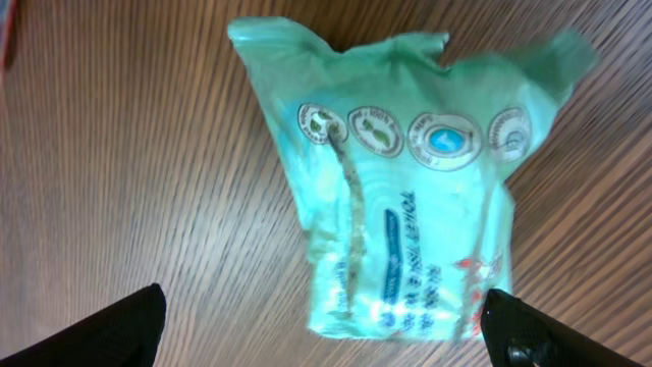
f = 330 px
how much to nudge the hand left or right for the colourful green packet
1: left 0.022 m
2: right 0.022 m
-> 2
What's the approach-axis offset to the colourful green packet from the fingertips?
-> 0.015 m.
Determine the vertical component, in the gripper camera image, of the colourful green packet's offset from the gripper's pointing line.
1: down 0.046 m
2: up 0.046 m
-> 2
